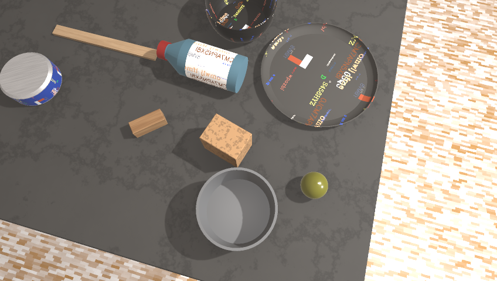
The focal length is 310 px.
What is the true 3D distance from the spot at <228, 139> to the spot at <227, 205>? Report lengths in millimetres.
101

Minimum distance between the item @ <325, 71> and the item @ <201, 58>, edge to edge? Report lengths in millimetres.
23

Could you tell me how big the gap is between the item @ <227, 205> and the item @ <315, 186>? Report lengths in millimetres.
45

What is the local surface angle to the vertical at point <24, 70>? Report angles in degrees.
90

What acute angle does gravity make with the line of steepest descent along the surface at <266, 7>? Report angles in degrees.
25

